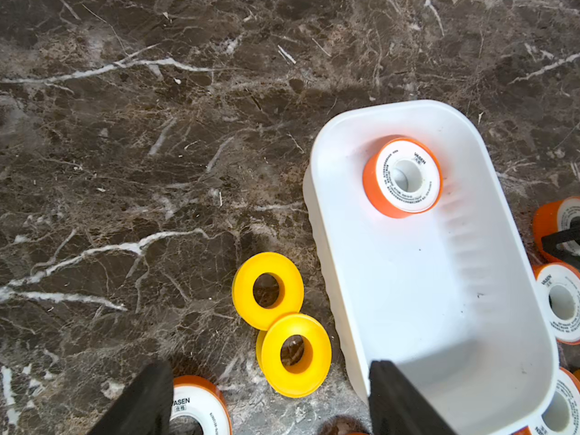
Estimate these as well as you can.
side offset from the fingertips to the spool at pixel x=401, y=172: right 0.13 meters
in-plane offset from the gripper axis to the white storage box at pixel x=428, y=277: right 0.15 meters, then down 0.11 meters
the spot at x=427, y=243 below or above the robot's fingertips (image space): above
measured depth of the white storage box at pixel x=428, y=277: 0.30 meters
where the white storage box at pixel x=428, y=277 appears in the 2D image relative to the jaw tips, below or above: above
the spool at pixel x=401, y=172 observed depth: 0.30 meters
